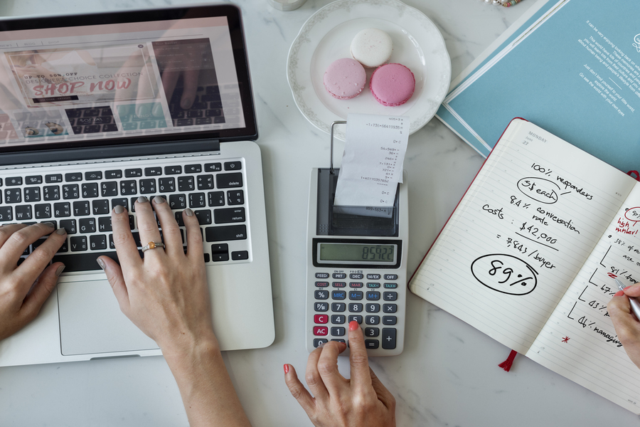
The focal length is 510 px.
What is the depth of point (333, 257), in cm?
53.8
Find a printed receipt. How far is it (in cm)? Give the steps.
Location: (372, 160)
Endpoints: (358, 206), (385, 116)
Size in the image = sqrt((385 - 358)^2 + (206 - 116)^2) = 94 px
Actual size ≈ 9.3 cm
Distance from the camera = focal length * actual size / size in the image = 510 * 9.3 / 94 = 50.5 cm
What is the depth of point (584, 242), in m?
0.541
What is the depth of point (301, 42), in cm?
56.7
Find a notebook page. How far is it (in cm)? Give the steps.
Location: (520, 235)
Endpoints: (461, 318), (580, 151)
Size in the image = sqrt((580 - 461)^2 + (318 - 151)^2) = 205 px
Actual size ≈ 21.9 cm
Distance from the camera = focal length * actual size / size in the image = 510 * 21.9 / 205 = 54.5 cm
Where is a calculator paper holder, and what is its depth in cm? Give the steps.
Location: (351, 213)
Endpoints: (318, 198), (397, 233)
Size in the image = sqrt((397 - 318)^2 + (233 - 198)^2) = 86 px
Actual size ≈ 9.2 cm
Distance from the camera = focal length * actual size / size in the image = 510 * 9.2 / 86 = 54.6 cm
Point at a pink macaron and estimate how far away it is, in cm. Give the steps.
Location: (392, 85)
Endpoints: (370, 88), (414, 80)
Size in the image = sqrt((414 - 370)^2 + (88 - 80)^2) = 45 px
Actual size ≈ 4.8 cm
Distance from the camera = focal length * actual size / size in the image = 510 * 4.8 / 45 = 54.4 cm
